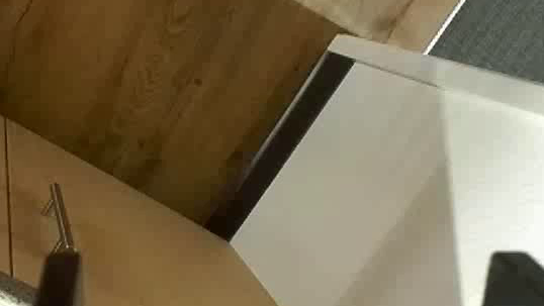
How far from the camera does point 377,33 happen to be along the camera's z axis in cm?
149.9

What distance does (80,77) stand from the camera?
4.361ft

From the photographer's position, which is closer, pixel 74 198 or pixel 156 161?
pixel 74 198

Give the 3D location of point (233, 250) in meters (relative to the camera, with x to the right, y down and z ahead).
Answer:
(-0.076, 0.188, 1.420)

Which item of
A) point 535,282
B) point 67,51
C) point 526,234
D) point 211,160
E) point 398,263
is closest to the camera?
point 535,282

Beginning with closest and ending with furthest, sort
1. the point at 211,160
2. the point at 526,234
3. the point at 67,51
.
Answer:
the point at 526,234
the point at 67,51
the point at 211,160

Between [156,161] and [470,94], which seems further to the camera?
[156,161]

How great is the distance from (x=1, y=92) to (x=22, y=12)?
0.146 metres

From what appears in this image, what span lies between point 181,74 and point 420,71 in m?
0.485

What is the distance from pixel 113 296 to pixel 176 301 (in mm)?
138

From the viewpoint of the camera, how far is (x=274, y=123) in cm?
147.7

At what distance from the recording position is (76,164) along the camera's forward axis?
1290 millimetres

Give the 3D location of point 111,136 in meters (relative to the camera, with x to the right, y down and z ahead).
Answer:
(-0.303, -0.032, 1.378)

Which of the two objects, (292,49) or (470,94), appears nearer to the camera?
(470,94)

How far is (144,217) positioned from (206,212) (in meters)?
0.295

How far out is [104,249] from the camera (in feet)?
2.726

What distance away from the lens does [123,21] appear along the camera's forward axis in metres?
1.331

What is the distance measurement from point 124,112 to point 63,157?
0.512ft

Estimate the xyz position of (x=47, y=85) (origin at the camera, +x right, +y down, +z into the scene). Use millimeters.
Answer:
(-407, -125, 1313)

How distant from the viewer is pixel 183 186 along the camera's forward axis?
57.19 inches

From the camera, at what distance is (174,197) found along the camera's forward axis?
145.0 centimetres

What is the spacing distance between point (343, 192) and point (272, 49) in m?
0.413

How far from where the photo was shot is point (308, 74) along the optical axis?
147.4cm
